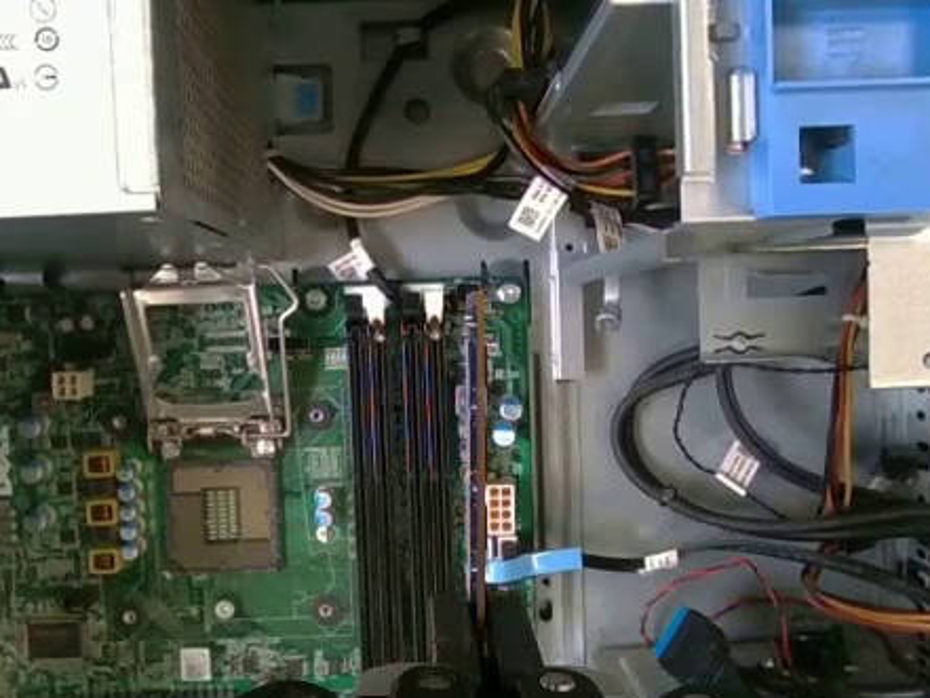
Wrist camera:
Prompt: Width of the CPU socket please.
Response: about 0.042 metres

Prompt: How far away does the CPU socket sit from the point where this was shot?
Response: about 0.316 metres

